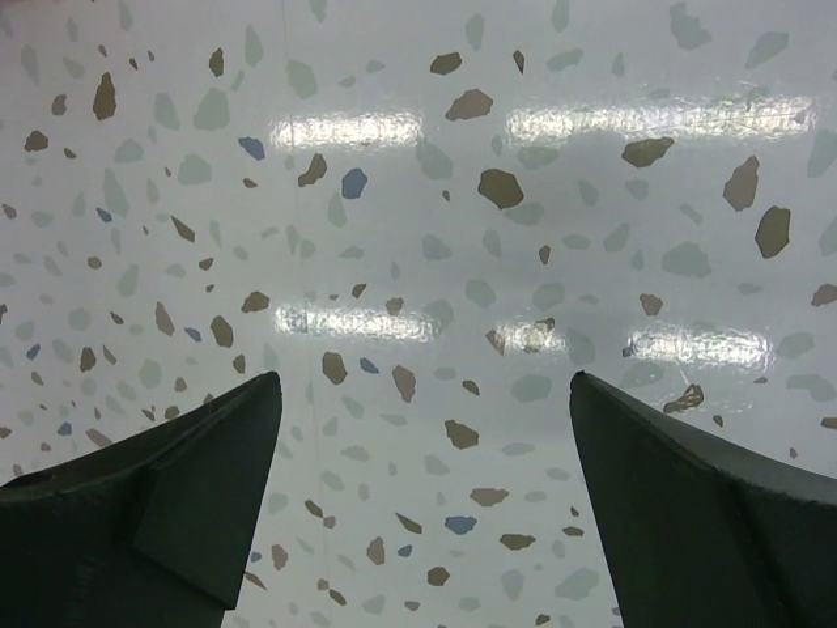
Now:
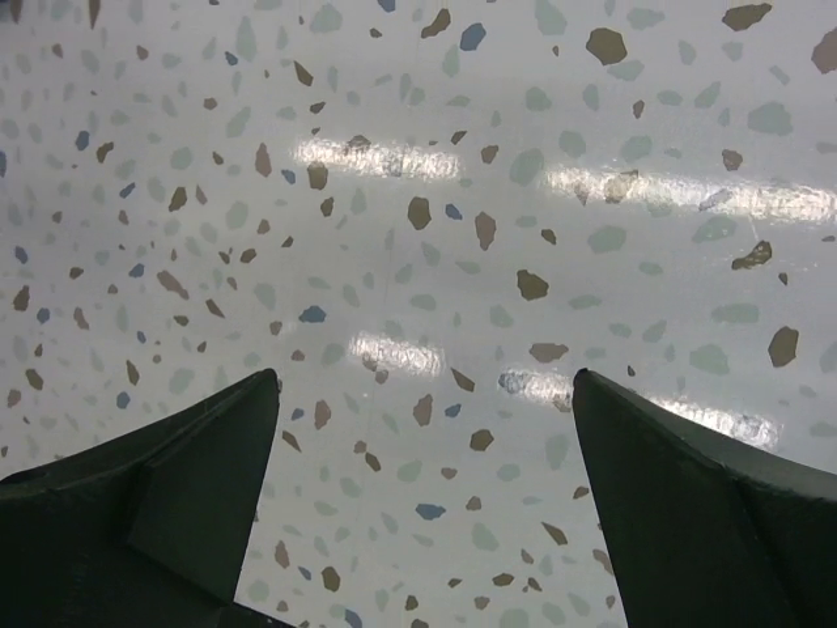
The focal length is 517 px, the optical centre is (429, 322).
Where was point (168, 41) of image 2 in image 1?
[33, 198]
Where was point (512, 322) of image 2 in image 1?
[447, 470]
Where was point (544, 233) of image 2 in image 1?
[466, 384]
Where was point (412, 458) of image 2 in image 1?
[374, 594]
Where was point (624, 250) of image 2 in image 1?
[550, 398]
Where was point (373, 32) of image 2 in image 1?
[246, 182]
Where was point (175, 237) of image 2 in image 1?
[95, 397]
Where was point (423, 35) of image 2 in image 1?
[300, 184]
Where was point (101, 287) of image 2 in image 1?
[33, 445]
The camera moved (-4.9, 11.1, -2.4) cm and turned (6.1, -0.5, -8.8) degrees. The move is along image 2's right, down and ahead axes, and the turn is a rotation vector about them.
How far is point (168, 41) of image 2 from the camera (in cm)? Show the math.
In image 1: (33, 198)
Lens distortion: small
Without the rotation = (33, 198) rotated by (-6.1, 0.5, 8.8) degrees = (69, 199)
Parallax in y = 199 - 41 = 158 px
Pixels from centre = 199 - 322 = -123 px
Depth = (focal length × move down - pixels from centre × move ahead) / parallax = (517 × 11.1 - (-123) × (-2.4)) / 158 = (5738.7 - 295.2) / 158 = 5443.5 / 158 = 34.5 cm
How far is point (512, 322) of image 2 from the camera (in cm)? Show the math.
In image 1: (447, 470)
Lens distortion: small
Without the rotation = (447, 470) rotated by (-6.1, 0.5, 8.8) degrees = (424, 533)
Parallax in y = 533 - 322 = 211 px
Pixels from centre = 533 - 322 = 211 px
Depth = (focal length × move down - pixels from centre × move ahead) / parallax = (517 × 11.1 - 211 × (-2.4)) / 211 = (5738.7 - (-506.4)) / 211 = 6245.1 / 211 = 29.6 cm
